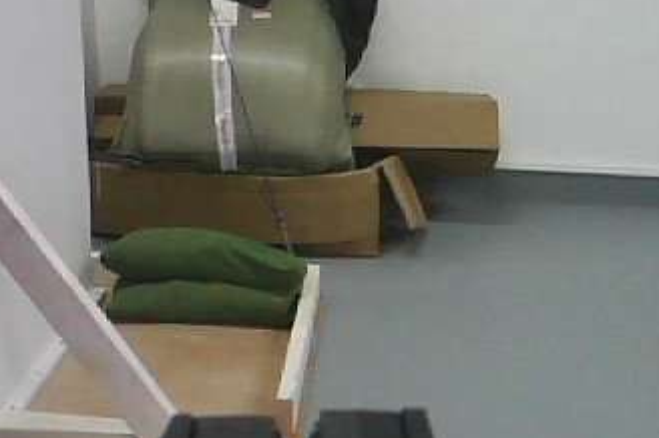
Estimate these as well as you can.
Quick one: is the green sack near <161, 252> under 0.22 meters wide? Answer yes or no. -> yes
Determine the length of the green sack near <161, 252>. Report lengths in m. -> 0.45 meters
